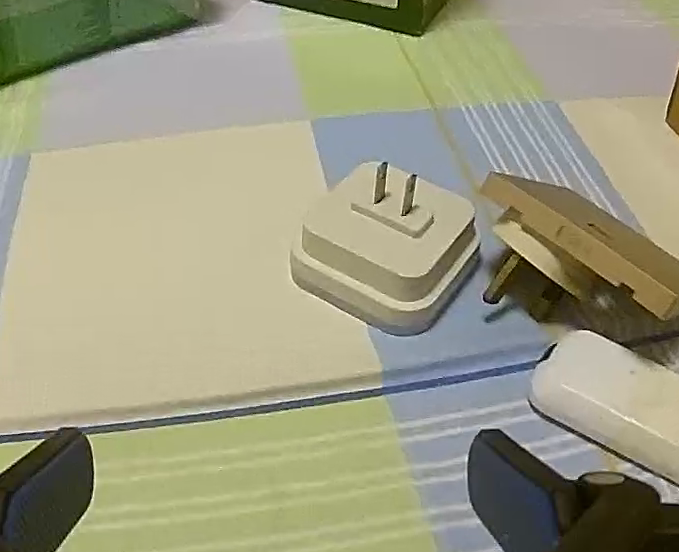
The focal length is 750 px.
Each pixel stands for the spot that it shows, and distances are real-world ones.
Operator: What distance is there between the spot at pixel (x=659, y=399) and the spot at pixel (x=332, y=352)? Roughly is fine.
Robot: 12 centimeters
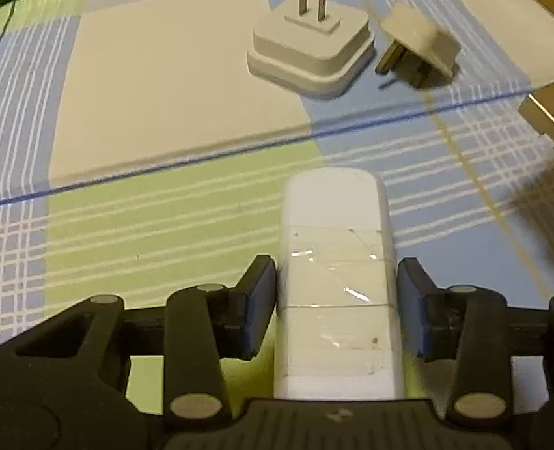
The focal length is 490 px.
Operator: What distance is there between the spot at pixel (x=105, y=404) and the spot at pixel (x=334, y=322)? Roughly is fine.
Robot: 9 centimeters
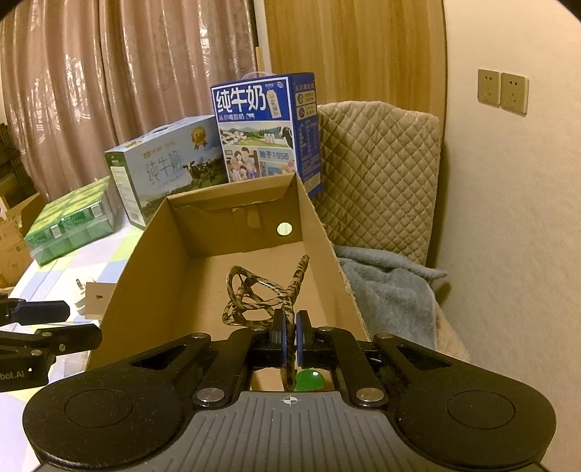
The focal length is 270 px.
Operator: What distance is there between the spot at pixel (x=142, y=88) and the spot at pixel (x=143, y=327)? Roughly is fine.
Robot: 146 centimeters
